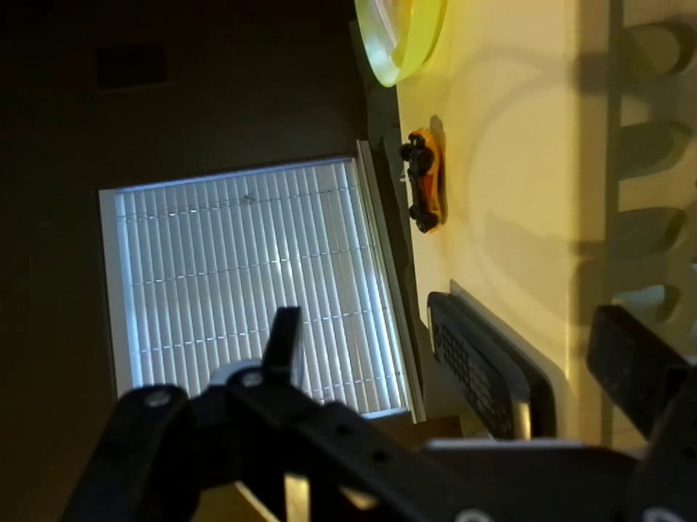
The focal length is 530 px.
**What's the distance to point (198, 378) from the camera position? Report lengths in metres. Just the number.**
2.12

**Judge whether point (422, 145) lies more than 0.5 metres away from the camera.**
No

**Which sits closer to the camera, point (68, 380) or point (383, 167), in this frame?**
point (68, 380)

